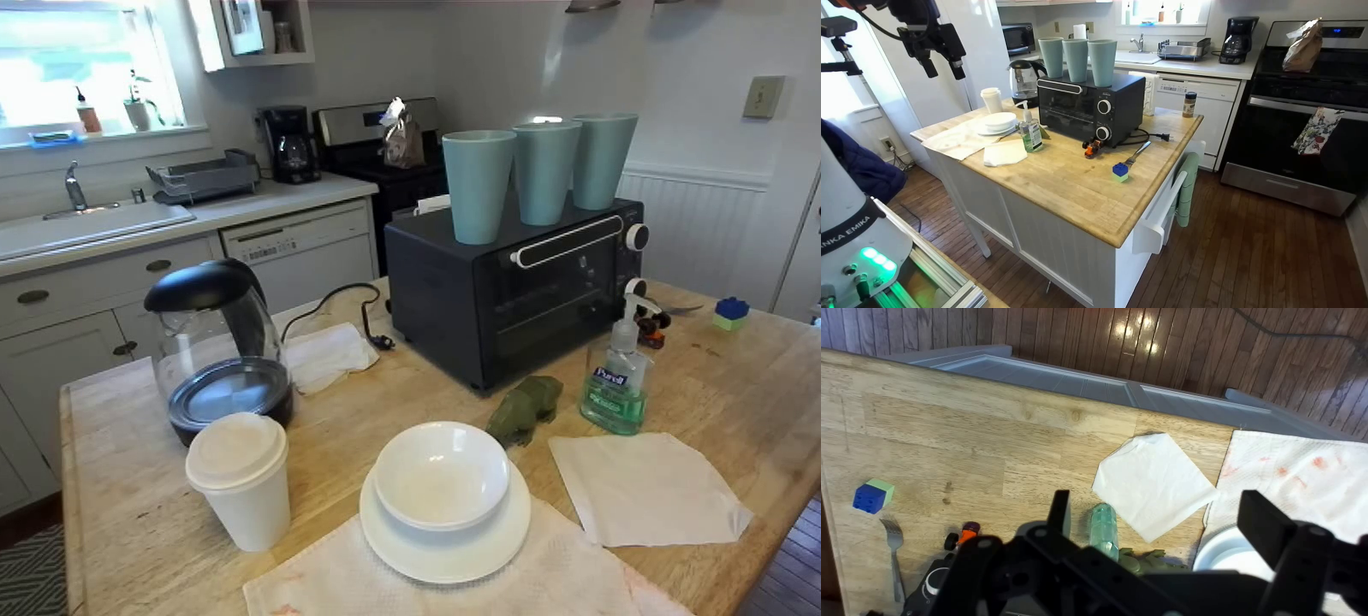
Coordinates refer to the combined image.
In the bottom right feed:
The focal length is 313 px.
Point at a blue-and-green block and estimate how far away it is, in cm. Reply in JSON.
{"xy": [874, 496], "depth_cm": 45.3}
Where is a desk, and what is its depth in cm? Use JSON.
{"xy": [949, 419], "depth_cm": 44.5}
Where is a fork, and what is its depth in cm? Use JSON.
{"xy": [894, 541], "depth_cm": 52.5}
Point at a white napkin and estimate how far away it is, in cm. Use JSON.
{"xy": [1150, 487], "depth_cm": 48.9}
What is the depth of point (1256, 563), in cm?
49.6
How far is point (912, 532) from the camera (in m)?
0.526
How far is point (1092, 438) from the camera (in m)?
0.456
